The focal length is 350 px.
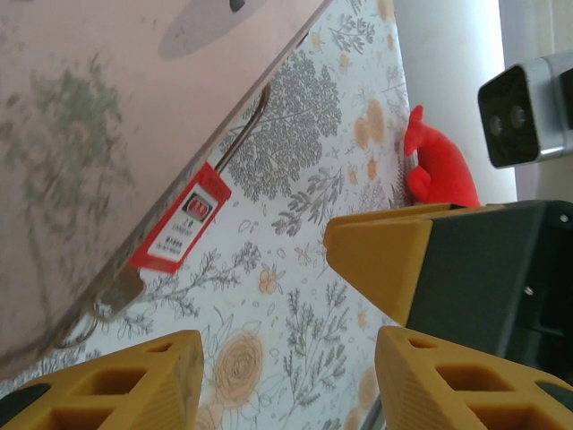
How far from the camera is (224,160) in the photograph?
0.194 m

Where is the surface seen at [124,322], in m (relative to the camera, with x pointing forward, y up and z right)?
(0.149, -0.046, -0.067)

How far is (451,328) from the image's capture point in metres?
0.112

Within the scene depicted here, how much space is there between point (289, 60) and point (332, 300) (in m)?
0.186

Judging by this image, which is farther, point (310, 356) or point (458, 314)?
point (310, 356)

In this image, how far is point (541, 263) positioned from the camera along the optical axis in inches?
4.46

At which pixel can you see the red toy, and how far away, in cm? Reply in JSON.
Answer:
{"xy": [439, 169], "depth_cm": 41.2}

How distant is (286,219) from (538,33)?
45.2cm

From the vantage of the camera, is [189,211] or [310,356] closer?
[189,211]

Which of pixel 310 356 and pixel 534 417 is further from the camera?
pixel 310 356

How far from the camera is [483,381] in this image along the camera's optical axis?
70 millimetres

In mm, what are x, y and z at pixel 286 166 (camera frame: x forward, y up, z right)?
(245, 34, 3)

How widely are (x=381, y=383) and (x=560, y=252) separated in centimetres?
7.6

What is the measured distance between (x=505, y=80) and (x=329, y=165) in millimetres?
152

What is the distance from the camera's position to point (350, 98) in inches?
12.90

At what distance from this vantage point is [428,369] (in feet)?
0.223

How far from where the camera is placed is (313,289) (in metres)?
0.263

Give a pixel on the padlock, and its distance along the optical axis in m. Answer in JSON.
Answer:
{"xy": [183, 229], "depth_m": 0.139}

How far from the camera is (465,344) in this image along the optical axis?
4.39 inches
